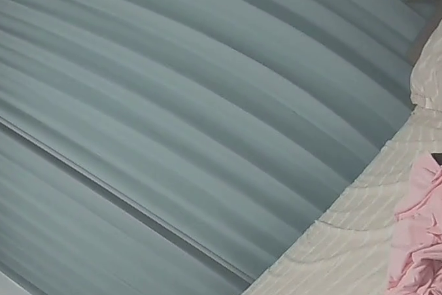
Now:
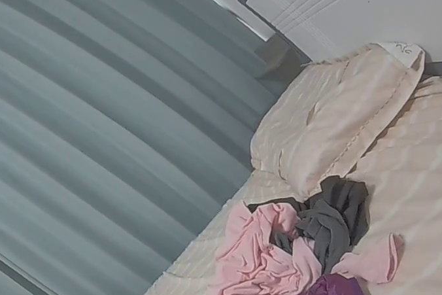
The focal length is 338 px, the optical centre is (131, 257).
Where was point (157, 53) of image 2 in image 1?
out of view
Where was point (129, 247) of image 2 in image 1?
[274, 193]
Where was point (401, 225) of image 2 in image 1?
out of view
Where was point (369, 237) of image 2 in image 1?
out of view
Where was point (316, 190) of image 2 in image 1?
out of view
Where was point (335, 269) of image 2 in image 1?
out of view
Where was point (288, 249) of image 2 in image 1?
out of view
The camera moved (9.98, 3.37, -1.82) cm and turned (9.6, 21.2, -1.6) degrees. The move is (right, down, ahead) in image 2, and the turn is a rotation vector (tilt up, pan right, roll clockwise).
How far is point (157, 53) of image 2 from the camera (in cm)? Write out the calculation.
Same point in image 1: out of view, so can't triangulate
Estimated depth ~ 136.5 cm
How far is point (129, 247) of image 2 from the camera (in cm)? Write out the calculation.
Same point in image 1: (274, 193)
Lens distortion: too large to triangulate
Estimated depth ~ 178.1 cm
